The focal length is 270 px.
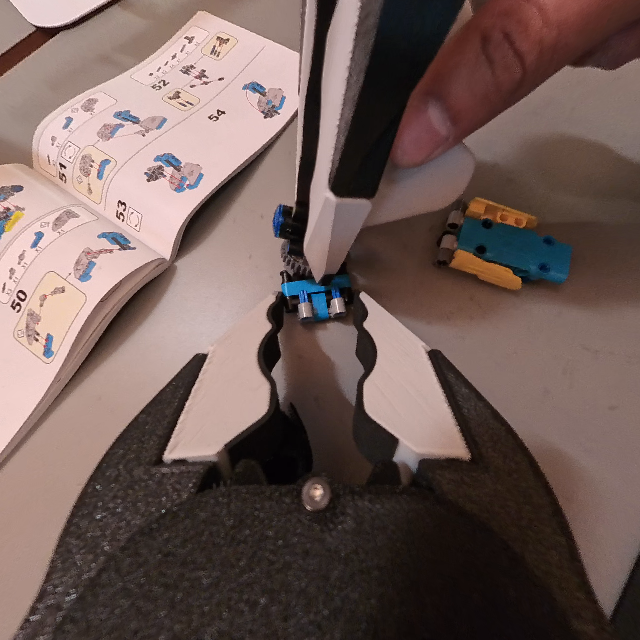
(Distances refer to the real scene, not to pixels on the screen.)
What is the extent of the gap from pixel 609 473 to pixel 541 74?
170 millimetres

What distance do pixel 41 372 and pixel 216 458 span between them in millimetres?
147

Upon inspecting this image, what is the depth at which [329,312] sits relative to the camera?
0.146 m

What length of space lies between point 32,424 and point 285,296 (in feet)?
0.500

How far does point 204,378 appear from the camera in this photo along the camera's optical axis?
82 mm

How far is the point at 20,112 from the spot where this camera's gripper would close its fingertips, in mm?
269

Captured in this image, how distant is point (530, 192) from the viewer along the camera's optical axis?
167 millimetres

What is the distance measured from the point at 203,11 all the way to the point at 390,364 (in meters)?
0.321

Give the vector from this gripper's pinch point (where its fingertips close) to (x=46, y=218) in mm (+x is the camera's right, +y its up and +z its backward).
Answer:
(-158, 44, -2)

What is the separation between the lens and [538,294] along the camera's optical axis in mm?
151

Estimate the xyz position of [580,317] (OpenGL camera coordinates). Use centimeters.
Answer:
(14.3, 0.2, -14.7)

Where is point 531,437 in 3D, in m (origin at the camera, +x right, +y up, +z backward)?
(0.105, -0.059, -0.134)

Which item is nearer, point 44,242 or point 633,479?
point 633,479

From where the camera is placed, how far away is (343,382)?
0.144 m

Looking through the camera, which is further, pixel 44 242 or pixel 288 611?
pixel 44 242

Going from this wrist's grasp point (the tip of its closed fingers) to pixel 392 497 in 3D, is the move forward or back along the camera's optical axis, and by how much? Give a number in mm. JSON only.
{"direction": "back", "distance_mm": 102}

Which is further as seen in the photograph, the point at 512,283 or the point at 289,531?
the point at 512,283

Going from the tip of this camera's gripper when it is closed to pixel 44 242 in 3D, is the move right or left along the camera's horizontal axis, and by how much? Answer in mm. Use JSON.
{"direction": "left", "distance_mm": 152}

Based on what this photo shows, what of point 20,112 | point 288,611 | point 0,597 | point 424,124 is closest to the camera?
point 288,611

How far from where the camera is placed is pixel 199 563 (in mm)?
43

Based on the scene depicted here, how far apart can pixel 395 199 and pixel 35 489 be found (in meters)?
0.221

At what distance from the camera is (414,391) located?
0.256 ft

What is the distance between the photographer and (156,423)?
0.225 feet

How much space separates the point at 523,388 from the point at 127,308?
8.88 inches

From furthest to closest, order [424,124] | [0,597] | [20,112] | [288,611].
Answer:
[20,112] > [0,597] > [424,124] > [288,611]

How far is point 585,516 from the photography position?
0.409 ft

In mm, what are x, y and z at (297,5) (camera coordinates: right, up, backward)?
(-18, 255, -217)
